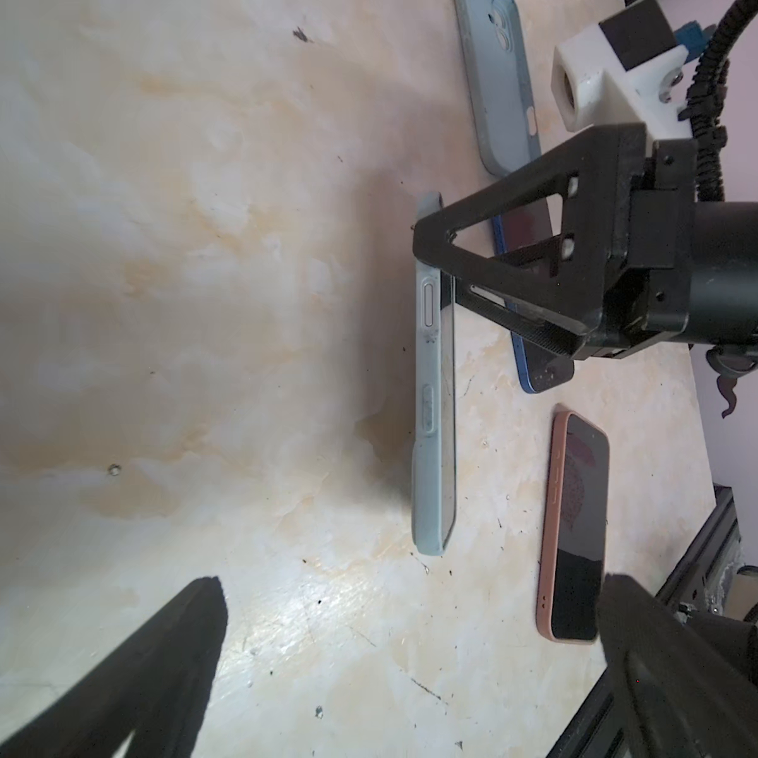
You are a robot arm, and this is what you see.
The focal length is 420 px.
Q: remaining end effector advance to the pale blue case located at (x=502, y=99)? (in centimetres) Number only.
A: 33.2
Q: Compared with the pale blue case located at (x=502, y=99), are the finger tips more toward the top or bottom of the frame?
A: bottom
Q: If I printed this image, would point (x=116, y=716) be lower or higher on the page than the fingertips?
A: lower
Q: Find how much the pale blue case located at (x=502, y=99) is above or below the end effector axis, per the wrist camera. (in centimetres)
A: 11.1 up
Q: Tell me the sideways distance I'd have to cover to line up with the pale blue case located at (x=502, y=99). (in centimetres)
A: 7.7 to the right
